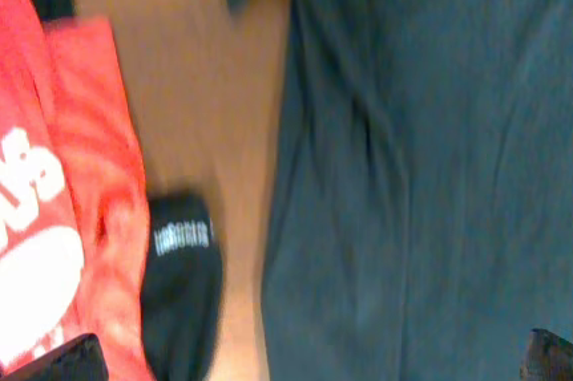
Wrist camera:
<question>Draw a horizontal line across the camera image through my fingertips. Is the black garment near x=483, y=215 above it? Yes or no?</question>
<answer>Yes.</answer>
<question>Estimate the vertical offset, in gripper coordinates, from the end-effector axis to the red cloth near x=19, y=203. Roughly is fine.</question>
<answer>You'd move 9 cm down.</answer>
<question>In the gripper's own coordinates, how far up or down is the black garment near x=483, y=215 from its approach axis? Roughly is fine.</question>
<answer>Go 11 cm down.</answer>
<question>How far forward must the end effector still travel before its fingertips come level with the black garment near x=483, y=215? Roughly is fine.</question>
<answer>Approximately 28 cm.</answer>
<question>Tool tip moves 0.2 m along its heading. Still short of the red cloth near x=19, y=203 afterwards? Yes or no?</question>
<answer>yes</answer>
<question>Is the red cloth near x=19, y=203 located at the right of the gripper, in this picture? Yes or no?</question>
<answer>no</answer>
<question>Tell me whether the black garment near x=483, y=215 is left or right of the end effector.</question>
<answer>Right, that's it.</answer>
